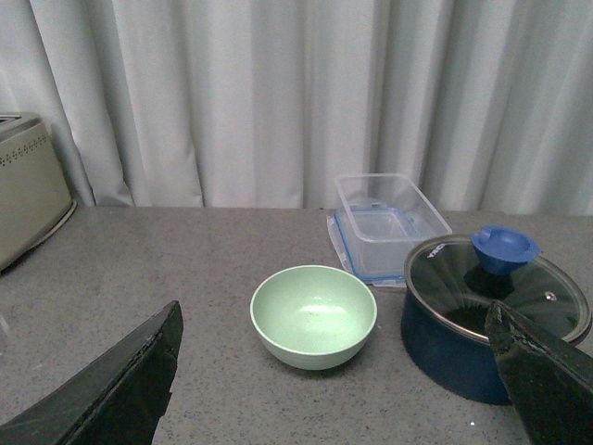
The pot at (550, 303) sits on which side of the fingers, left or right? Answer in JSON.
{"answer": "right"}
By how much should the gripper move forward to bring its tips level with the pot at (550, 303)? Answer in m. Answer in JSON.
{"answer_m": 0.190}
